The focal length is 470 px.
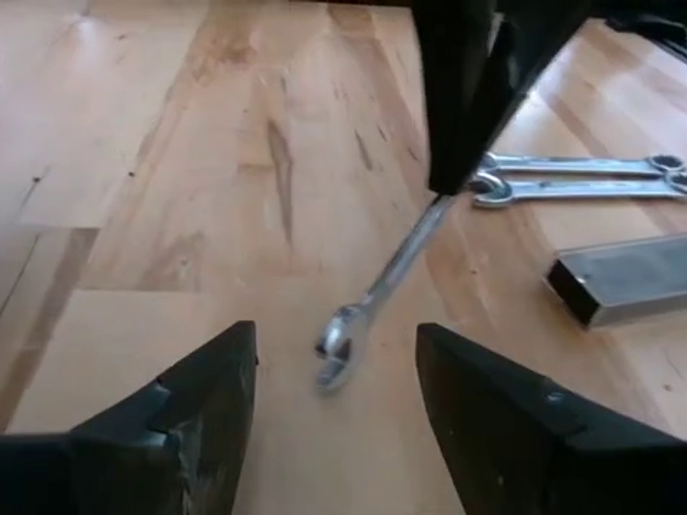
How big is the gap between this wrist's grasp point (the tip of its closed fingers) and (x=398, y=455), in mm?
34

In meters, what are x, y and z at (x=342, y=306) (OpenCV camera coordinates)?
(-0.001, 0.016, 0.151)

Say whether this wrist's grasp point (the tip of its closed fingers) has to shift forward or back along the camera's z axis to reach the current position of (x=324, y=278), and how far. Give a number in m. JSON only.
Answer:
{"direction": "forward", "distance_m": 0.051}

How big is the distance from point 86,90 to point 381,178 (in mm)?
175

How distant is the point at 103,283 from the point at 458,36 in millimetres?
132

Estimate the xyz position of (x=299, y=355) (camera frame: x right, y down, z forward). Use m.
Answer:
(-0.013, 0.029, 0.136)

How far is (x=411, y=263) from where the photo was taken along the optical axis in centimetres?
17.0

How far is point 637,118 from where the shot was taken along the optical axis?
28.7 centimetres

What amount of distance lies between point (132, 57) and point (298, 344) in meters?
0.25

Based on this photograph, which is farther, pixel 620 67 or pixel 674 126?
pixel 620 67

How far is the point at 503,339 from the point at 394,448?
53 millimetres

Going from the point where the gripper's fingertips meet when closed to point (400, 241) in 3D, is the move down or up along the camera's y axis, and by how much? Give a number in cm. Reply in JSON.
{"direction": "up", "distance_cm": 2.7}

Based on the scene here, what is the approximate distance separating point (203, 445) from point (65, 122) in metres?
0.22

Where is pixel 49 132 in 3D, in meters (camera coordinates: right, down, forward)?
(-0.143, -0.061, 0.213)

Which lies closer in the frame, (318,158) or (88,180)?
(88,180)

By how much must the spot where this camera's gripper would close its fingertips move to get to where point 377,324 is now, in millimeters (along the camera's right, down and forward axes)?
(10, 1, 39)

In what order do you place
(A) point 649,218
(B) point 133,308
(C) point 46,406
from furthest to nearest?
(A) point 649,218
(B) point 133,308
(C) point 46,406

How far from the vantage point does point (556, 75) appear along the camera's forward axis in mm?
330

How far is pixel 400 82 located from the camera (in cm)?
29.6

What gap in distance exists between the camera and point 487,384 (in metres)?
0.07

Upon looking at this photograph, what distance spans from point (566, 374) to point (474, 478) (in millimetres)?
76

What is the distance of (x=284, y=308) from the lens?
149 millimetres

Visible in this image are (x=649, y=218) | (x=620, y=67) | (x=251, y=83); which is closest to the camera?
(x=649, y=218)

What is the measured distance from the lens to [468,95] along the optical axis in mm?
139

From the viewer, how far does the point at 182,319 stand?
0.14m

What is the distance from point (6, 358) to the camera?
0.402ft

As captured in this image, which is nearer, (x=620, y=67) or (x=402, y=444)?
(x=402, y=444)
